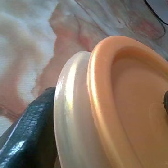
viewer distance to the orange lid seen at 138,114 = 0.094m
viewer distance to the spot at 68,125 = 0.065m
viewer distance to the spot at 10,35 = 0.160m
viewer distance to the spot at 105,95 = 0.065m
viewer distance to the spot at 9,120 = 0.111m
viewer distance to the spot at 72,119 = 0.065m
